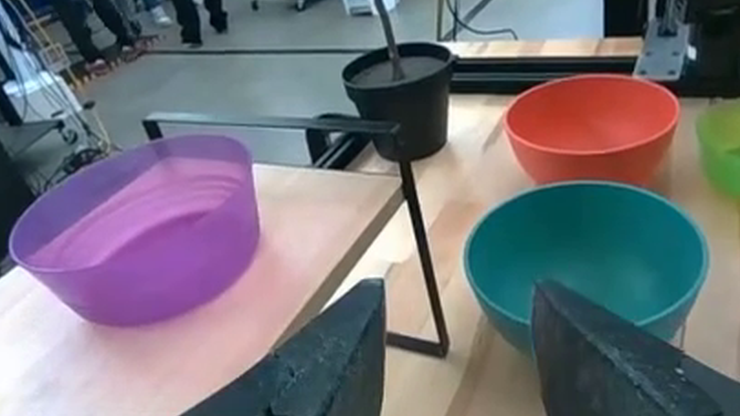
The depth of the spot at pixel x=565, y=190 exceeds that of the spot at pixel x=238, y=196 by 150 mm.
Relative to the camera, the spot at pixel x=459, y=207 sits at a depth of 565 mm.
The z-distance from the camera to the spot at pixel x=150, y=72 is 4122 mm.
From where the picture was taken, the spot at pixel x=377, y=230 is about 317 mm away.
